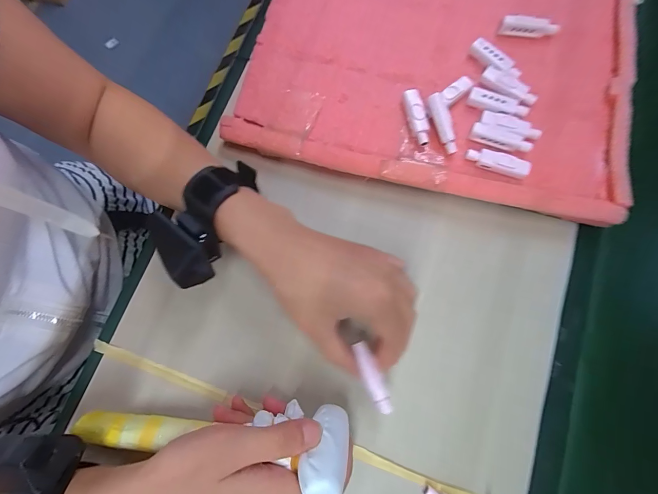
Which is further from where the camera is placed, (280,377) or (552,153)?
(552,153)

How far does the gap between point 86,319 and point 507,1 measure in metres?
0.559

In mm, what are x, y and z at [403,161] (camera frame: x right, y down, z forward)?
(69, -79, 297)

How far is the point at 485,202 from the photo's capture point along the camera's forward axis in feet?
1.007

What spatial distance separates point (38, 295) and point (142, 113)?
0.172 m

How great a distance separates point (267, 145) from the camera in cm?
29.9

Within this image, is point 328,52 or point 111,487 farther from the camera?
point 328,52

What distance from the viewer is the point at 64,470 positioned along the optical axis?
7.94 inches

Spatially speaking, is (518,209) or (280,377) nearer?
(280,377)

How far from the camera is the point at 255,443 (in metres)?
0.200

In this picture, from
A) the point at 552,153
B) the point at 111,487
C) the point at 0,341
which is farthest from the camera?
the point at 552,153

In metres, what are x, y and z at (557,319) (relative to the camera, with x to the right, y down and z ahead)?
(0.204, 0.065, 0.288)

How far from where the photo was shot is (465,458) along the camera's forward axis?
0.895ft

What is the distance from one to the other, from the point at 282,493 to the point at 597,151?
1.288 ft

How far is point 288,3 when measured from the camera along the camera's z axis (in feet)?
1.161

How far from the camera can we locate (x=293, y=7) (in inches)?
13.93

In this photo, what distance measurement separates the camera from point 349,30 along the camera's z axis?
0.346 metres

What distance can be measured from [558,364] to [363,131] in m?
0.274

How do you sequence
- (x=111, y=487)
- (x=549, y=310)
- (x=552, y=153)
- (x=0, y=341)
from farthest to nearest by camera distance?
(x=552, y=153), (x=549, y=310), (x=0, y=341), (x=111, y=487)

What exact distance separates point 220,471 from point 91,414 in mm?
143

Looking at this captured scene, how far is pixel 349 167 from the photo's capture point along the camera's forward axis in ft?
0.972

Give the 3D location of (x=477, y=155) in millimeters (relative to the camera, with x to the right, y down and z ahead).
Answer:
(140, -86, 302)

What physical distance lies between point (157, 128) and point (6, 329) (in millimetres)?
196
